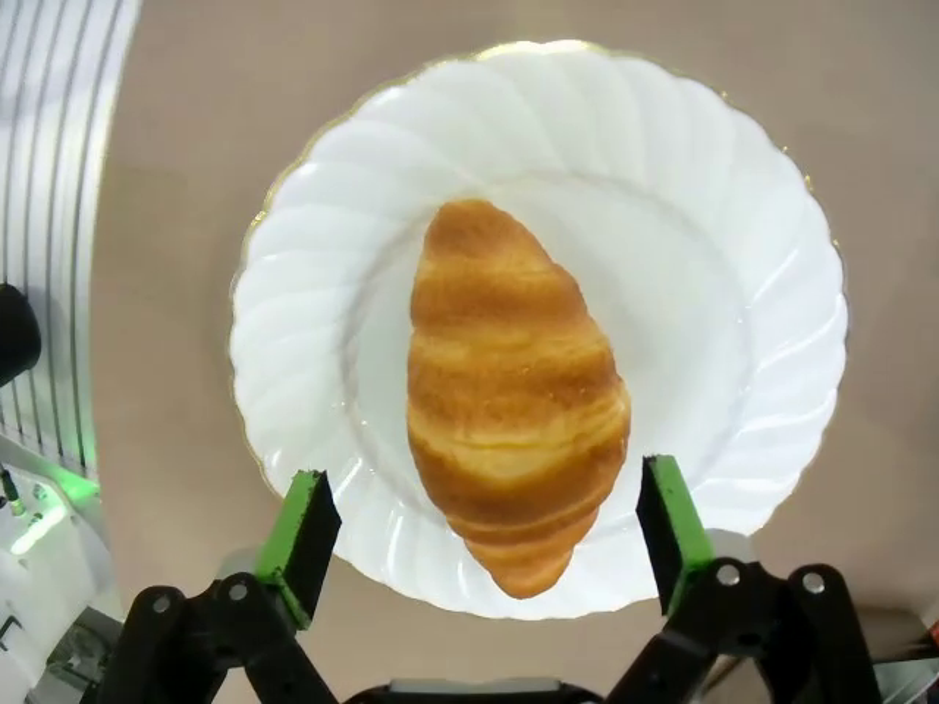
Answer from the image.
Quick one: is the bread at pixel (514, 398) under 4 cm wide? (yes/no)
=> no
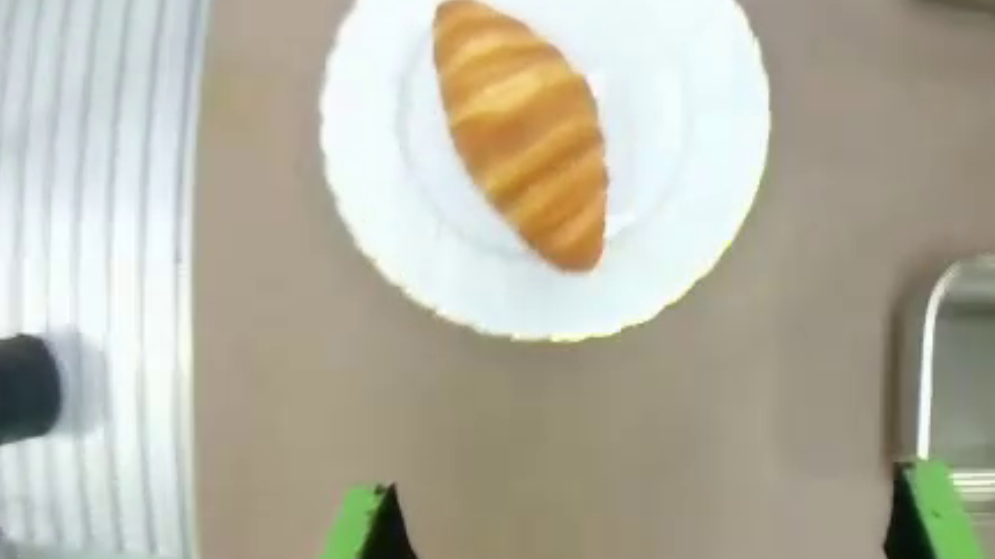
Quick one: is the croissant at pixel (522, 130) under 4.5 cm wide? (yes/no)
=> no
